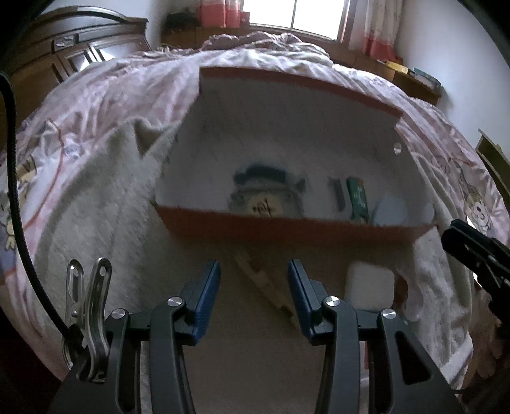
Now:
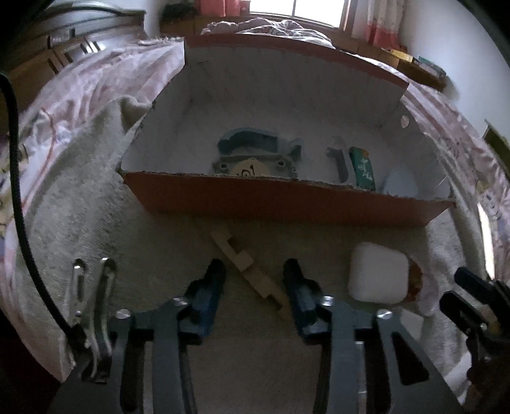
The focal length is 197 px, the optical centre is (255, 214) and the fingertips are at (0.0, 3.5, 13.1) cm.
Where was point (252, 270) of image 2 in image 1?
[268, 286]
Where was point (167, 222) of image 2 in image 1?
[191, 246]
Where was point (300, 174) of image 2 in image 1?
[305, 203]
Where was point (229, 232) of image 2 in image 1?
[249, 255]
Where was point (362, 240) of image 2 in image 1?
[356, 258]
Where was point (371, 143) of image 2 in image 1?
[366, 170]
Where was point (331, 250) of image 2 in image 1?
[330, 268]
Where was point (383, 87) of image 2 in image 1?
[380, 117]
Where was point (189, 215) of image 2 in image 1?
[211, 240]
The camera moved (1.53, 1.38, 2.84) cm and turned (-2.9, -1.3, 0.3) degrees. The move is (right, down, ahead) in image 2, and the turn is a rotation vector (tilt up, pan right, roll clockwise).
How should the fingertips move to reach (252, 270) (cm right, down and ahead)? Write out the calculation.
Same point in image 1: (268, 286)
Lens distortion: small
Without the rotation = (268, 286) rotated by (2.9, 1.3, -0.3) degrees = (273, 275)
Shift in x = 273 - 252 = 21 px
Pixels from centre = 273 - 255 = 18 px
Depth = (focal length * move right - pixels from centre * move ahead) / shift = (197 * 1.53 - 18 * 2.84) / 21 = (301.41 - 51.12) / 21 = 250.29 / 21 = 11.9 cm
Right of the camera = (x - centre x) * depth / focal length = (252 - 255) * 11.9 / 197 = -0.2 cm
Down from the camera = (y - centre y) * depth / focal length = (270 - 214) * 11.9 / 197 = 3.4 cm
From the fingertips = (right, down, depth) - fingertips = (-0.2, 3.4, 11.9) - (0.0, 3.5, 13.1) = (-0.2, -0.1, -1.2) cm
If I closed now, would that point be between the fingertips? yes
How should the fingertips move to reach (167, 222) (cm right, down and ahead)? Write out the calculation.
Same point in image 1: (191, 246)
Lens distortion: too large to triangulate
Depth by eye ≈ 13.7 cm
Right of the camera ≈ -6.6 cm
Down from the camera ≈ 0.6 cm
From the fingertips = (right, down, depth) - fingertips = (-6.6, 0.6, 13.7) - (0.0, 3.5, 13.1) = (-6.6, -2.9, 0.6) cm
If I closed now, would that point be between the fingertips? no
